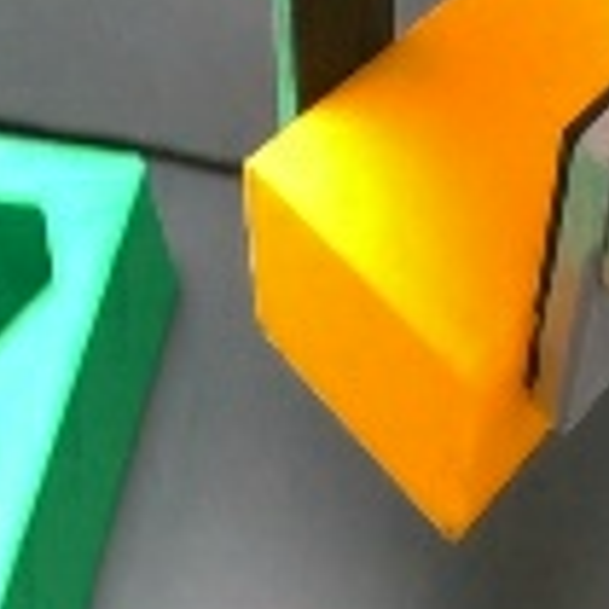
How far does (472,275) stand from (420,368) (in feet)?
0.04

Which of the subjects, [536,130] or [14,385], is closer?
[536,130]

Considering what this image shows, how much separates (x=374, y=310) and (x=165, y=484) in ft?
0.64

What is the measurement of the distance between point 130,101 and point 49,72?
0.04m

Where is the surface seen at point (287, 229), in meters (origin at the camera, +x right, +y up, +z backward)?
(-0.002, 0.009, -0.147)

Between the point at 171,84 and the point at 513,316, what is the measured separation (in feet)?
0.90

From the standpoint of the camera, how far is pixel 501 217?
0.14 meters

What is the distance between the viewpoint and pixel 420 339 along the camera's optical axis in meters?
0.13

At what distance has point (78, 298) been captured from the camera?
11.56 inches

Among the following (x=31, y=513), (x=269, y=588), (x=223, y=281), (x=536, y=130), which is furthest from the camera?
(x=223, y=281)

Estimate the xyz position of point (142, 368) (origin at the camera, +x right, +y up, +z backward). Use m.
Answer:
(-0.056, -0.017, -0.326)

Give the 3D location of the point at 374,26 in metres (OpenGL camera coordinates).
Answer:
(0.012, 0.035, -0.156)

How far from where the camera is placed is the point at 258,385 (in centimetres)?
33.0

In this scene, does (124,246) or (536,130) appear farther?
(124,246)

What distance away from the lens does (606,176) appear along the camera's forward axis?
0.10 m

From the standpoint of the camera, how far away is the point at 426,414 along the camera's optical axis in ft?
0.44

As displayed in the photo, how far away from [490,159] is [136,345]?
0.648 feet

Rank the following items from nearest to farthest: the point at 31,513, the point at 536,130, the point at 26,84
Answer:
the point at 536,130 → the point at 31,513 → the point at 26,84

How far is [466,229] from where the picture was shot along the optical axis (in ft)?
0.45

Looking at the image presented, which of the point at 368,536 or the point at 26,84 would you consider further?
the point at 26,84

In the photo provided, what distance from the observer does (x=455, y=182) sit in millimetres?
143

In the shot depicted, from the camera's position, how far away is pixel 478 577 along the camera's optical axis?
284 mm

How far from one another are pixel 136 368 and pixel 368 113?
7.39 inches
